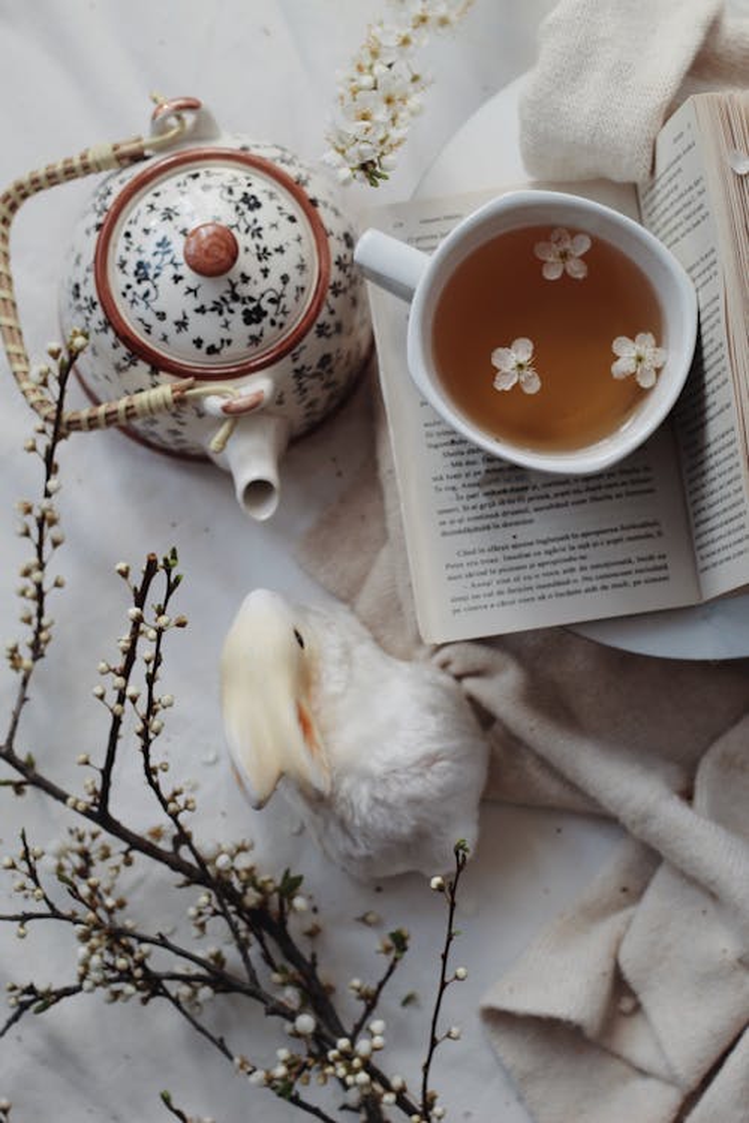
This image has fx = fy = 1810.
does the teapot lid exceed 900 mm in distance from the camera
no
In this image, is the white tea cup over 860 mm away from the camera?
no
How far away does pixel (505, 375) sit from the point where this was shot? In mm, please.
roughly 707 mm
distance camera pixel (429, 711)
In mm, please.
roughly 768 mm
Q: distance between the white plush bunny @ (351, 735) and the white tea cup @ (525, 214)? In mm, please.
roughly 229 mm
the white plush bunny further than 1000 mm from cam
no
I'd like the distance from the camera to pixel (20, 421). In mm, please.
roughly 831 mm
